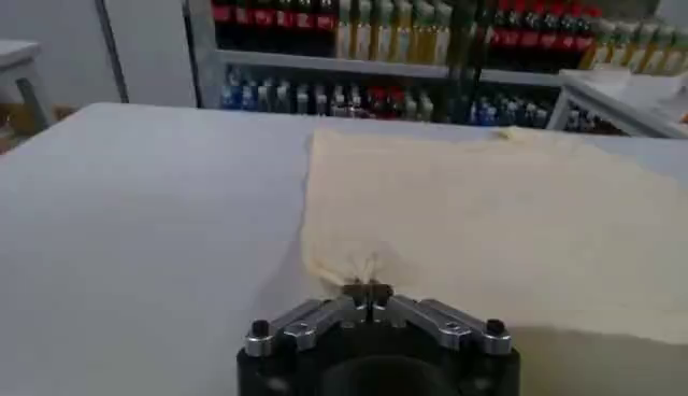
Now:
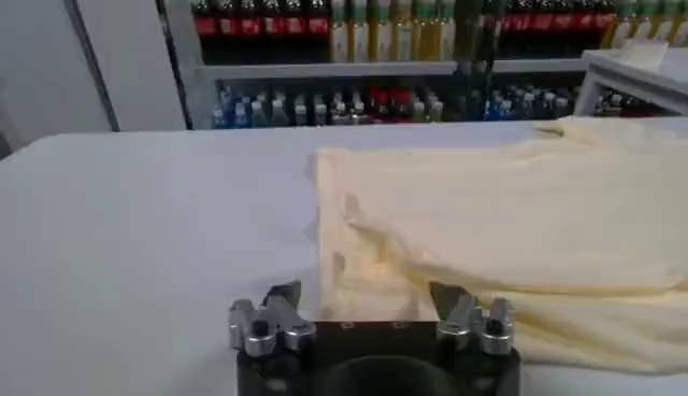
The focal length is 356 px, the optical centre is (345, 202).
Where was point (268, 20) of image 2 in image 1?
[279, 14]
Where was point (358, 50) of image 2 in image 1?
[360, 48]
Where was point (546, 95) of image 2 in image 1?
[528, 106]
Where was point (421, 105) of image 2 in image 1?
[414, 105]
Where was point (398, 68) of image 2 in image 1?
[395, 68]
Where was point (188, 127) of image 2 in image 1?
[199, 105]
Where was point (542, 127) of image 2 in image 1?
[498, 132]
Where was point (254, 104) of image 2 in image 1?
[260, 89]
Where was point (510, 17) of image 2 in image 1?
[499, 32]
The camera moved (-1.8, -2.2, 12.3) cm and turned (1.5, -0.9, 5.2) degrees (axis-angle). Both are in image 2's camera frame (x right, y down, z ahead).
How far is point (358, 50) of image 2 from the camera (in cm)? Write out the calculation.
In image 1: (360, 48)
Lens distortion: small
Corrected for the turn = (360, 48) rotated by (-1.5, 0.9, -5.2) degrees = (352, 58)
Parallax in y = 58 − 50 = 8 px, too small to triangulate
Depth ≈ 119.0 cm
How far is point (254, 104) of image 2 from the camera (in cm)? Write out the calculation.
In image 1: (260, 89)
Lens distortion: small
Corrected for the turn = (260, 89) rotated by (-1.5, 0.9, -5.2) degrees = (257, 107)
Parallax in x = 257 − 254 = 3 px, too small to triangulate
Depth ≈ 125.0 cm
